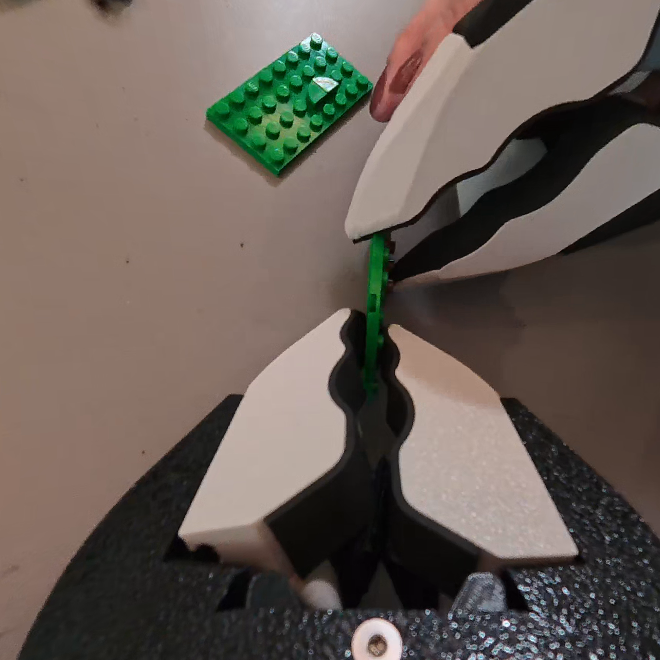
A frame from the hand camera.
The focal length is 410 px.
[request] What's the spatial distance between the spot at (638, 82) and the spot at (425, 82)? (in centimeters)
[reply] 8 centimeters
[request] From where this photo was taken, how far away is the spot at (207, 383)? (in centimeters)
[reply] 13 centimeters
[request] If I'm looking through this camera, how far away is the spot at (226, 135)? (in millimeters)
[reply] 159 millimeters
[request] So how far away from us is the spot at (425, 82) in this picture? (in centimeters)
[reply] 10 centimeters
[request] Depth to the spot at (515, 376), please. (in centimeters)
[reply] 16 centimeters
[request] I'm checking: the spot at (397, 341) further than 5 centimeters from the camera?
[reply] yep
